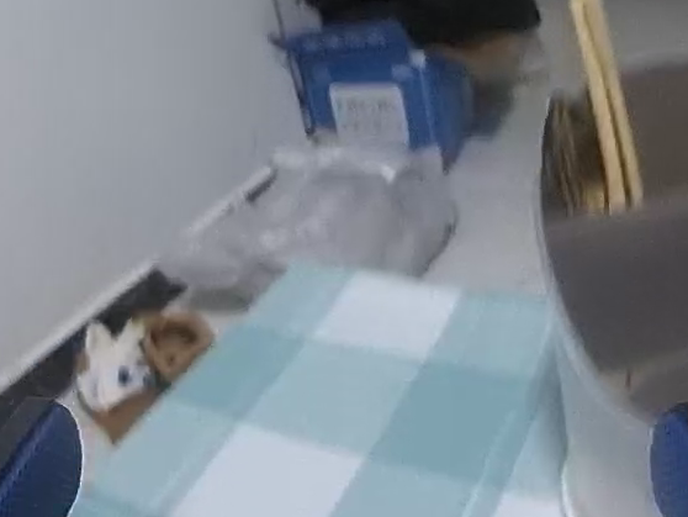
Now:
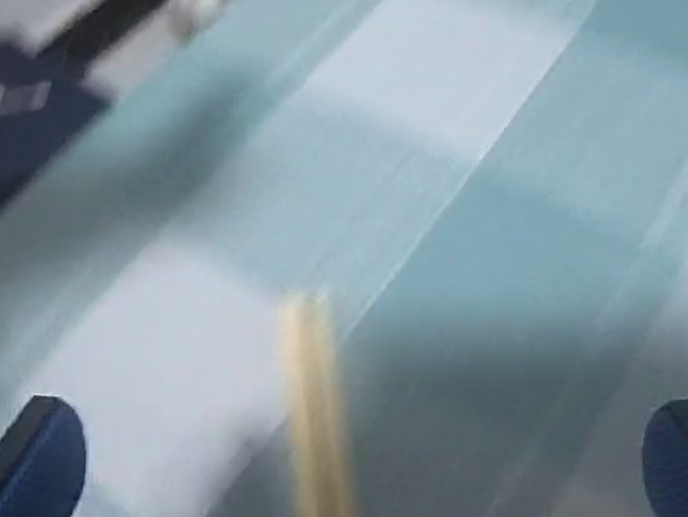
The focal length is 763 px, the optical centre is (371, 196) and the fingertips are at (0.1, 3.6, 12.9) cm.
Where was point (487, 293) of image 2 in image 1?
out of view
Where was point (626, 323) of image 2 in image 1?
out of view
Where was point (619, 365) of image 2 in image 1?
out of view
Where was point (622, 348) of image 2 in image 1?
out of view
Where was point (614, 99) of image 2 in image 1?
[395, 502]
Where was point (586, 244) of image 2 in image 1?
out of view
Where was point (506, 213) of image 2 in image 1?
out of view
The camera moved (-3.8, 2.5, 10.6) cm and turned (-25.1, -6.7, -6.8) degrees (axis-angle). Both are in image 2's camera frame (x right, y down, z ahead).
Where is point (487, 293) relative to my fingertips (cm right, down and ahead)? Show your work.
Match in image 1: out of view, so can't triangulate
Depth by eye ≈ 20.6 cm
Right of the camera = (x - centre x) × depth / focal length = (487 - 371) × 20.6 / 763 = 3.1 cm
Down from the camera = (y - centre y) × depth / focal length = (293 - 196) × 20.6 / 763 = 2.6 cm
Offset = (right, down, depth) - fingertips = (3.1, 2.6, 20.6) - (0.1, 3.6, 12.9) = (3.0, -1.0, 7.7) cm
Between the fingers? no
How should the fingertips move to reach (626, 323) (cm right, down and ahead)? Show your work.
Match in image 1: out of view, so can't triangulate
Depth by eye ≈ 19.3 cm
Right of the camera ≈ 6.8 cm
Down from the camera ≈ 3.4 cm
Offset = (right, down, depth) - fingertips = (6.8, 3.4, 19.3) - (0.1, 3.6, 12.9) = (6.7, -0.2, 6.4) cm
Between the fingers? no
